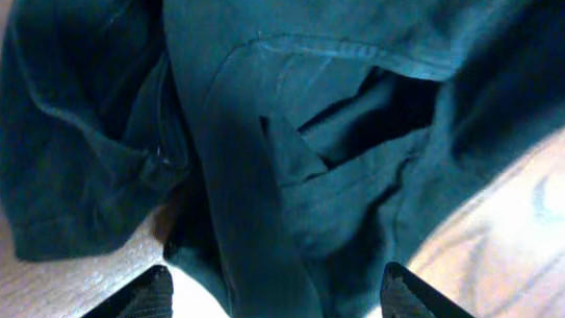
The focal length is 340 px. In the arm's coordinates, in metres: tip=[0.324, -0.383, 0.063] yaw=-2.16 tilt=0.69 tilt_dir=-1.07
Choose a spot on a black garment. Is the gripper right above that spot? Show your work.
Black garment: at (375, 83)
Spot straight below the gripper: (228, 259)
Gap right in the image ≈ 0.087 m
Gap up in the image ≈ 0.092 m
Image right, in the arm's axes = (cos(yaw), sin(yaw)) = (cos(-2.16), sin(-2.16)) = (-0.556, -0.831)
Image up, in the arm's axes = (-sin(yaw), cos(yaw)) = (0.831, -0.556)
Move = gap right × image right + gap up × image up = 0.087 × (-0.556, -0.831) + 0.092 × (0.831, -0.556) = (0.028, -0.123) m
New position = tip + move = (0.324, -0.383) + (0.028, -0.123) = (0.352, -0.506) m
Distance to move = √(0.028² + (-0.123)²) = 0.126 m
Lined up (within 0.02 m)? 0.126 ≥ 0.02, so no
